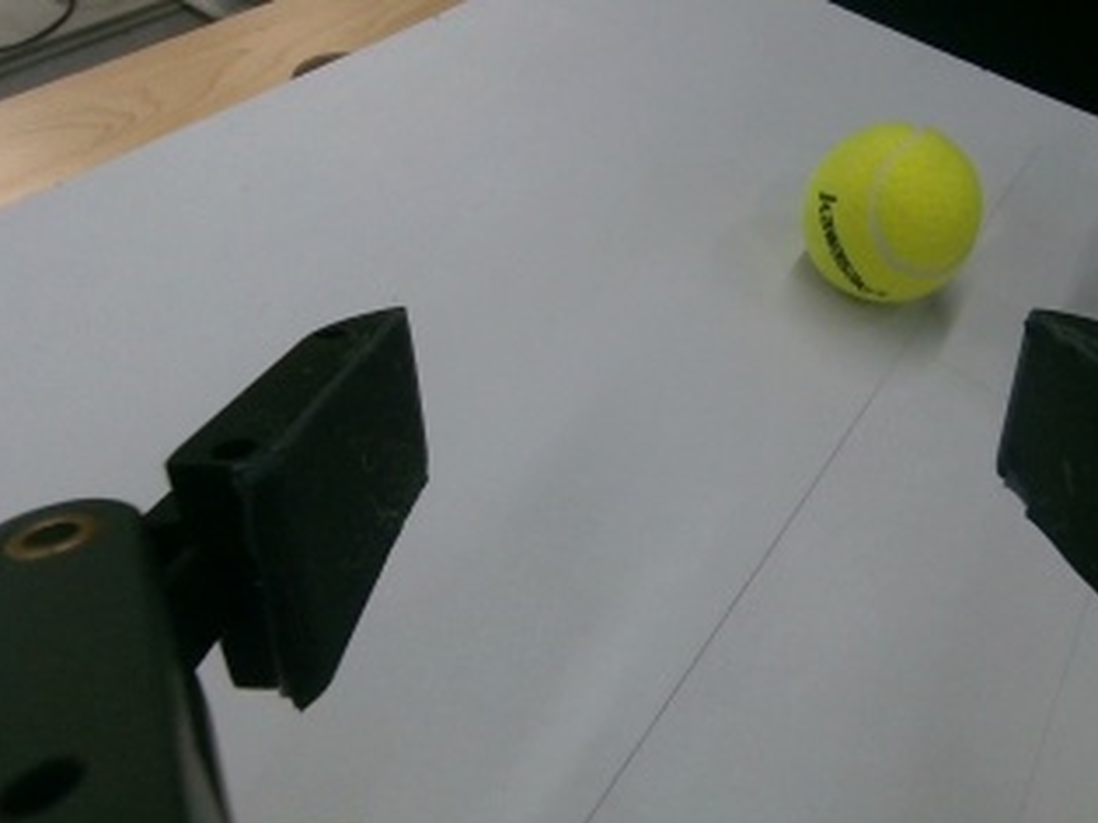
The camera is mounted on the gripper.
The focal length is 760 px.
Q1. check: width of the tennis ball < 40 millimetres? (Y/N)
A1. N.

